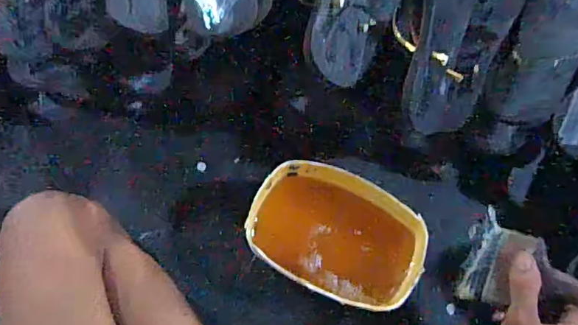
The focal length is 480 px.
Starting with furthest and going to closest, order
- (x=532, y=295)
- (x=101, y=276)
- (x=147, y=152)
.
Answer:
(x=147, y=152) > (x=101, y=276) > (x=532, y=295)

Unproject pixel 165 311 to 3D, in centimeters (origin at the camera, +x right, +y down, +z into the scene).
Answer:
(-13.6, 16.4, 53.2)

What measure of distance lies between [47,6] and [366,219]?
0.42 metres

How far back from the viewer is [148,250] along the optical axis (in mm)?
547

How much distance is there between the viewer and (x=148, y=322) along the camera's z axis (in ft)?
1.70

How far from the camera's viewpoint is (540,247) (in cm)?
45.7

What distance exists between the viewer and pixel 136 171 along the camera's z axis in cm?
55.7

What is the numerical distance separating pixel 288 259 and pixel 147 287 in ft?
0.52

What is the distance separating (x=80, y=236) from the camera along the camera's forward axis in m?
0.51

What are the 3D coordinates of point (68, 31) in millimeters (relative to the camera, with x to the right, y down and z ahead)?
(-237, -141, 520)

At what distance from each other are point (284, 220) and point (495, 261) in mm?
222

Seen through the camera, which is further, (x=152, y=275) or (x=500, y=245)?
(x=152, y=275)

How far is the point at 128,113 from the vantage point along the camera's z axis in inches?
22.00

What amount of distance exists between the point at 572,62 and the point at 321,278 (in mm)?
366

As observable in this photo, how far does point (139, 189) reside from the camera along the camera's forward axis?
1.825 ft

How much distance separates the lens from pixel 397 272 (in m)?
0.55

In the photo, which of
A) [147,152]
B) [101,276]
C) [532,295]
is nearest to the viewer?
[532,295]

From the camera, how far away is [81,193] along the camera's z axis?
0.52 metres

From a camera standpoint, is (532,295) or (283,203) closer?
(532,295)

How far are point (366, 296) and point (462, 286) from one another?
0.369 ft

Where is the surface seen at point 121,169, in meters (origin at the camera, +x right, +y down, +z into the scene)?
(-0.190, 0.008, 0.548)

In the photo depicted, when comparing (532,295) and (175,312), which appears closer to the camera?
(532,295)

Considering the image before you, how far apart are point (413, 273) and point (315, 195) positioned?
13.7cm
